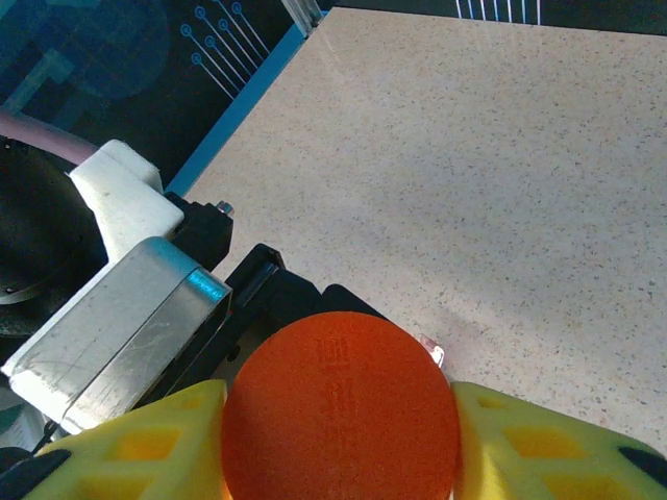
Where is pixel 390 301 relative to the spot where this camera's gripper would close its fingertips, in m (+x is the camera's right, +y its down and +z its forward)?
(0.056, 0.015, 0.335)

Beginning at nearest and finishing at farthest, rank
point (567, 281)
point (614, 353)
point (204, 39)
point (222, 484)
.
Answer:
point (222, 484) < point (614, 353) < point (567, 281) < point (204, 39)

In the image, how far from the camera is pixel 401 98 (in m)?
0.543

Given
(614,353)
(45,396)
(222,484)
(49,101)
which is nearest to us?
(222,484)

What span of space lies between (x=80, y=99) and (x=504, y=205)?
1.930 ft

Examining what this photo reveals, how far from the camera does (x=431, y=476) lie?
0.236 feet

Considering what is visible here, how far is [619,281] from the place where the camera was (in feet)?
1.118

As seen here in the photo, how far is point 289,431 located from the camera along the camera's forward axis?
7.5cm

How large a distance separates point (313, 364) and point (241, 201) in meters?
0.546

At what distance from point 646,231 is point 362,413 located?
1.248 feet

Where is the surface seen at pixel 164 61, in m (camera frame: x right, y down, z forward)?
(-0.268, -0.302, 0.635)

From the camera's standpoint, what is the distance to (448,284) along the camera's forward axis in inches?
16.02

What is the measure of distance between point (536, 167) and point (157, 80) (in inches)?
22.34

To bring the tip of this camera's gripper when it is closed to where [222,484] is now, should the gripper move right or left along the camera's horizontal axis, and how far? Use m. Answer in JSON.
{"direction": "left", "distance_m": 0.022}

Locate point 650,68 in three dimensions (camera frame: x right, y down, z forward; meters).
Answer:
(0.317, -0.187, 0.406)

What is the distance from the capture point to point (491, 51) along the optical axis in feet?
1.666

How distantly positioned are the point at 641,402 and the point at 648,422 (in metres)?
0.014

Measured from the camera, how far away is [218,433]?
2.92 inches

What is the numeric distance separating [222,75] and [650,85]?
24.24 inches

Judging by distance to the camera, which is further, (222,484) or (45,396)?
(45,396)

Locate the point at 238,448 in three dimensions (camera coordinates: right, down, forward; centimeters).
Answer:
(-1.8, 3.6, 7.5)

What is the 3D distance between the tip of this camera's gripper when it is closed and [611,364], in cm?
31.8

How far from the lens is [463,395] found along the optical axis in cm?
8.2

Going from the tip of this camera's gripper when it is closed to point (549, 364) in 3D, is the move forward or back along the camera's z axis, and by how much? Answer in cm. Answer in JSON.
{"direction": "forward", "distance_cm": 24.6}

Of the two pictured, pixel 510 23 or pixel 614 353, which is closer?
pixel 614 353

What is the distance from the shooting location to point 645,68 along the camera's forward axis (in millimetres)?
408

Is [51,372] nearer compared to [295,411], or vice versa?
[295,411]
